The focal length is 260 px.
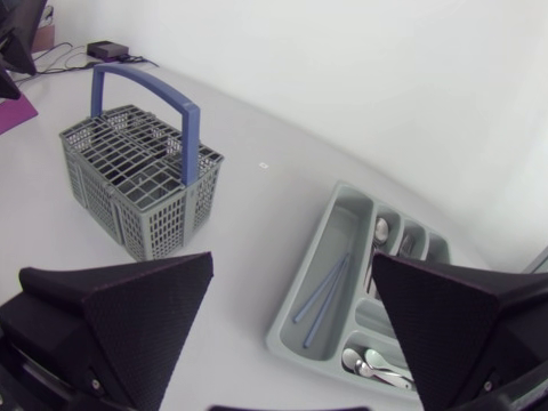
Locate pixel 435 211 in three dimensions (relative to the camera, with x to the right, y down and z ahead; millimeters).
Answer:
(481, 24, 672)

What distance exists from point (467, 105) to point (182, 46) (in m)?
0.98

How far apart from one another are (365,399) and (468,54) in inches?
30.51

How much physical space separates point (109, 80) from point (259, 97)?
1.784 feet

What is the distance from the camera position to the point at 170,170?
284mm

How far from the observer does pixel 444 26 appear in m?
0.44

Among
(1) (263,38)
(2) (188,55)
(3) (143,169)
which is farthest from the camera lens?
(2) (188,55)

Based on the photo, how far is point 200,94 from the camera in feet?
2.53

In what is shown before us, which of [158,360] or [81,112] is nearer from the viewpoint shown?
[158,360]

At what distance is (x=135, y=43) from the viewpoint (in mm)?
890

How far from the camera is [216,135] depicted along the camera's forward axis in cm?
60.9

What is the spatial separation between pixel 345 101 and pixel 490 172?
49.6 centimetres

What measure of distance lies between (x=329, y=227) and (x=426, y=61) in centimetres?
51.0

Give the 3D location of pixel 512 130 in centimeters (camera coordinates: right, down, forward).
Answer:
(66.2, -20.3, 47.5)

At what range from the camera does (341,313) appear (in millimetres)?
325

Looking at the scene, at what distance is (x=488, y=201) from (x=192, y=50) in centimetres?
113.8

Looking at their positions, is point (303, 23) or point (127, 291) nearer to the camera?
point (127, 291)

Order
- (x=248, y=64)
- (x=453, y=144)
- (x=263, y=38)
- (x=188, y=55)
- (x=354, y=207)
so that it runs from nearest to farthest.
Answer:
1. (x=354, y=207)
2. (x=453, y=144)
3. (x=263, y=38)
4. (x=248, y=64)
5. (x=188, y=55)

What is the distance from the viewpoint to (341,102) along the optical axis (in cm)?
68.4

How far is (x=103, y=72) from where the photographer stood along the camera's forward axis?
0.885 feet

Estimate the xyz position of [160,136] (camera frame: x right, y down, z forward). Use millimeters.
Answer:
(-162, -95, 333)

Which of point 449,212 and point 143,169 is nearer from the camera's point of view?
point 143,169

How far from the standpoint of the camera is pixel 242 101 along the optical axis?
32.31 inches
